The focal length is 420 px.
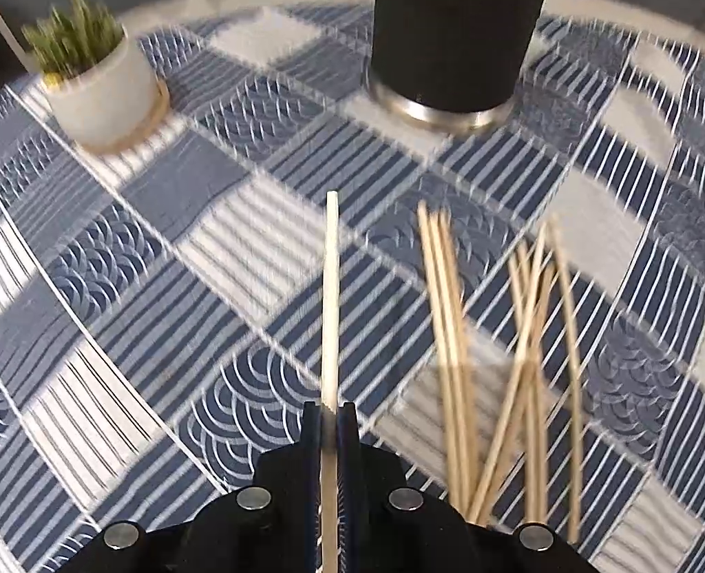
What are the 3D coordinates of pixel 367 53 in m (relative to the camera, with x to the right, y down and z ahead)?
(0.015, -0.182, 0.293)

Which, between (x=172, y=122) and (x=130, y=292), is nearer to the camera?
(x=130, y=292)

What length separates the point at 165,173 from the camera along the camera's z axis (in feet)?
0.81

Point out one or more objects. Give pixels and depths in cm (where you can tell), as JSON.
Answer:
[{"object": "checked tablecloth", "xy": [106, 290], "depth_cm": 21.8}, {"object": "thin sticks", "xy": [518, 365], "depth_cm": 21.0}, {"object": "pale chopstick", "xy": [330, 304]}]

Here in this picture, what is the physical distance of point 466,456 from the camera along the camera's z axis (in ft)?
0.63

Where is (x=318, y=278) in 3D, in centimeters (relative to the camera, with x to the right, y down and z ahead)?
(-1.8, -0.4, 22.4)

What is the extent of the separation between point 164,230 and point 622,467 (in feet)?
1.00

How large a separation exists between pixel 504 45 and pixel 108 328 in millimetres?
304

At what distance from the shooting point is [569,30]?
324mm

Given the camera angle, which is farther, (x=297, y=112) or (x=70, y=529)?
(x=297, y=112)

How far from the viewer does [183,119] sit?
265mm

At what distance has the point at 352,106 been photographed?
270mm

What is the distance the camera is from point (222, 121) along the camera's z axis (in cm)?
26.4

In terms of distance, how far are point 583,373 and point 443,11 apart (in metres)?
0.23

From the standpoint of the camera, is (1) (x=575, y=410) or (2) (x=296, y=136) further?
(2) (x=296, y=136)

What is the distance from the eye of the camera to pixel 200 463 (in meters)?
0.19

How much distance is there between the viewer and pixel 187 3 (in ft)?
1.26

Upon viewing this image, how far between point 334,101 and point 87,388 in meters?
0.24
